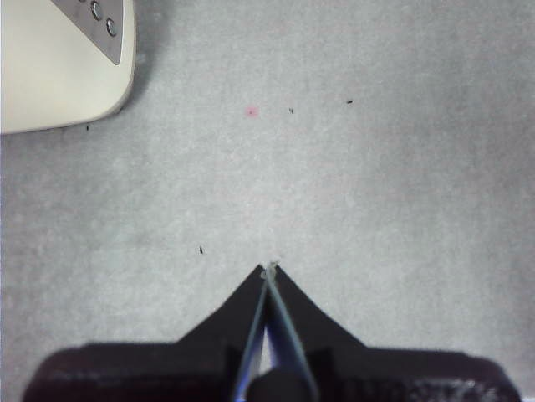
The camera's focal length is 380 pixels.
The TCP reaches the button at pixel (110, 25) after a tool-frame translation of 0.131 m to the left, 0.093 m up and 0.221 m forward.
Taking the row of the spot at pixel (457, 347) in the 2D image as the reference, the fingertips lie above it.
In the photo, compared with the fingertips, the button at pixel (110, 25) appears higher.
